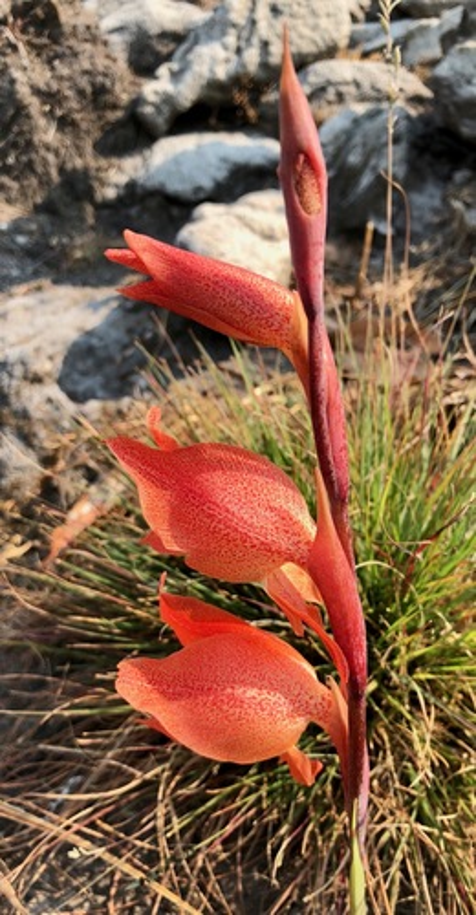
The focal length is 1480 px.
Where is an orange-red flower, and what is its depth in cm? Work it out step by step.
Position in the image: (233, 690)
Edges: (123, 661), (345, 740)
Apparent size = √((345 − 123)² + (740 − 661)²) = 236 px
True size ≈ 6.2 cm
Distance from the camera = focal length × true size / apparent size = 1480 × 6.2 / 236 = 38.9 cm
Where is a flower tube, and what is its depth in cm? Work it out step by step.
Position in the image: (216, 297)
Edges: (108, 249), (306, 337)
Apparent size = √((306 − 108)² + (337 − 249)²) = 217 px
True size ≈ 5.2 cm
Distance from the camera = focal length × true size / apparent size = 1480 × 5.2 / 217 = 35.5 cm
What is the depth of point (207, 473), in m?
0.375
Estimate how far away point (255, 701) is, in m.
0.384
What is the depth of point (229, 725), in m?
0.386
